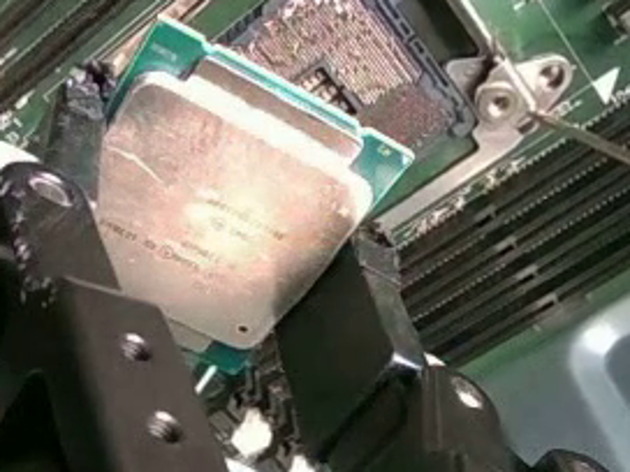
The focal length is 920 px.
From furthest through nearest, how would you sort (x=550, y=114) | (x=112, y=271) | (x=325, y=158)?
(x=550, y=114) > (x=325, y=158) > (x=112, y=271)

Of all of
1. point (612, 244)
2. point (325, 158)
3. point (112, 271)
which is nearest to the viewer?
point (112, 271)

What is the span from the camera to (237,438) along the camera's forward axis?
234 mm

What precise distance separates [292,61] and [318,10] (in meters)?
0.012

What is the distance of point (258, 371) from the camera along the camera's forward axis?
0.234 meters

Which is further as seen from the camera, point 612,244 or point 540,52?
point 612,244

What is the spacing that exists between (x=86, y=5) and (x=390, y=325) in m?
0.102

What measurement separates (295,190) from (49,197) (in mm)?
45

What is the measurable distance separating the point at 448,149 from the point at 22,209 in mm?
131

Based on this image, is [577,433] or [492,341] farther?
[492,341]

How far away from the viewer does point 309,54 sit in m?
0.202

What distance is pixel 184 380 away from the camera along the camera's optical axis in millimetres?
87

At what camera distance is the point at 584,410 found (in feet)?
0.752

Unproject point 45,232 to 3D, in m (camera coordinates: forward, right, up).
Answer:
(0.105, -0.032, 0.000)

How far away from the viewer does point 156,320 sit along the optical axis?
9.4 centimetres

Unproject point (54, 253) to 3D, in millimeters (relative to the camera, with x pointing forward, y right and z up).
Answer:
(101, -30, -2)

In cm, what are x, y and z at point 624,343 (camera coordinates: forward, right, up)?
(24.3, 7.5, -2.7)

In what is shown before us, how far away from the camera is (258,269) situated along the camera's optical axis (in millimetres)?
150

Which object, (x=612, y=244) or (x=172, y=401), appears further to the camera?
(x=612, y=244)

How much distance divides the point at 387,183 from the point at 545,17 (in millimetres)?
73

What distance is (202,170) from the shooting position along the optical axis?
0.145 m

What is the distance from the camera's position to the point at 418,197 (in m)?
0.223

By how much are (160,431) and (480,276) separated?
16.5cm
